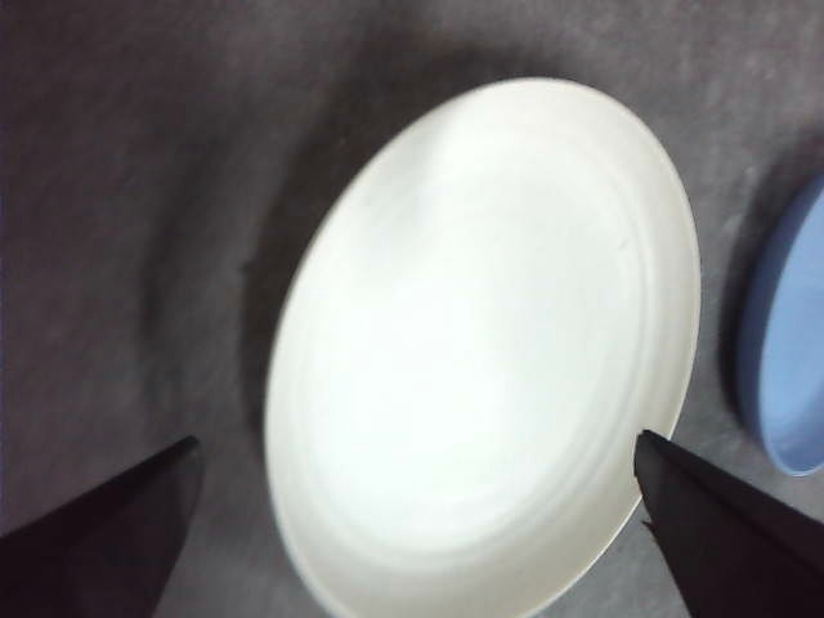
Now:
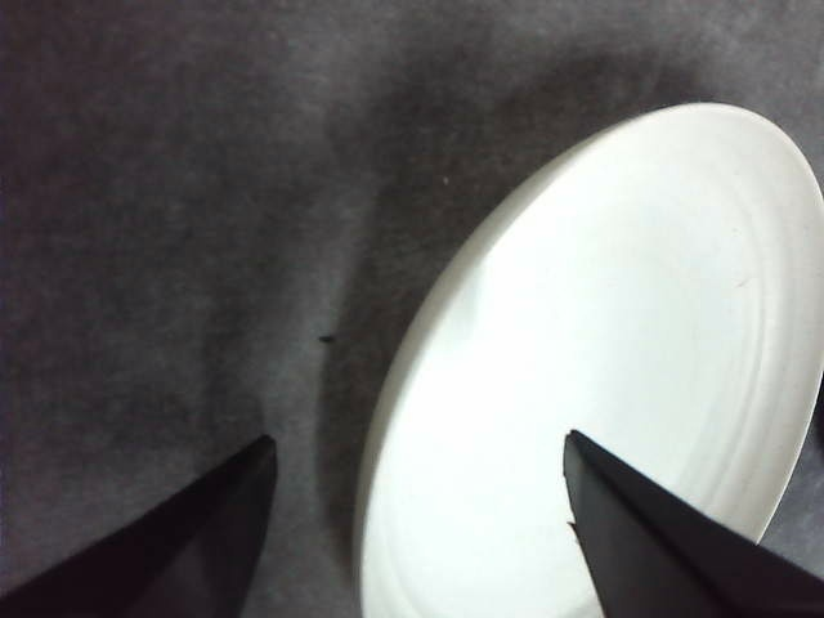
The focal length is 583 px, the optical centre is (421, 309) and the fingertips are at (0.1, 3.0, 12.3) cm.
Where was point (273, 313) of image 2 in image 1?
[199, 241]
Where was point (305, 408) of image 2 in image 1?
[228, 325]
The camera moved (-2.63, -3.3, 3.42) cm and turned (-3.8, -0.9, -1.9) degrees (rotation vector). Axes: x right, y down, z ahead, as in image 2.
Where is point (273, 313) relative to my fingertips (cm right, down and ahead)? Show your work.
Same point in image 1: (199, 241)
Lens distortion: small
Without the rotation = (199, 241) rotated by (3.8, 0.9, 1.9) degrees = (210, 195)
Disparity in y = 195 - 313 = -118 px
Pixels from centre = 195 - 309 = -114 px
Depth = (focal length * move down - pixels from centre * move ahead) / disparity = (583 * (-3.3) - (-114) * 3.42) / (-118) = (-1923.9 - (-389.88)) / (-118) = -1534.02 / (-118) = 13.0 cm
Right of the camera = (x - centre x) * depth / focal length = (273 - 421) * 13.0 / 583 = -3.3 cm
Down from the camera = (y - centre y) * depth / focal length = (313 - 309) * 13.0 / 583 = 0.1 cm
From the fingertips = (right, down, depth) - fingertips = (-3.3, 0.1, 13.0) - (0.1, 3.0, 12.3) = (-3.4, -2.9, 0.7) cm
Would closing now pinch that exact spot? no
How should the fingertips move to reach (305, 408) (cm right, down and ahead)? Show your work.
Same point in image 1: (228, 325)
Lens distortion: small
Without the rotation = (228, 325) rotated by (3.8, 0.9, 1.9) degrees = (238, 280)
Disparity in y = 280 - 408 = -128 px
Pixels from centre = 280 - 309 = -29 px
Depth = (focal length * move down - pixels from centre * move ahead) / disparity = (583 * (-3.3) - (-29) * 3.42) / (-128) = (-1923.9 - (-99.18)) / (-128) = -1824.72 / (-128) = 14.3 cm
Right of the camera = (x - centre x) * depth / focal length = (305 - 421) * 14.3 / 583 = -2.8 cm
Down from the camera = (y - centre y) * depth / focal length = (408 - 309) * 14.3 / 583 = 2.4 cm
From the fingertips = (right, down, depth) - fingertips = (-2.8, 2.4, 14.3) - (0.1, 3.0, 12.3) = (-2.9, -0.6, 2.0) cm
Would closing now pinch that exact spot? no
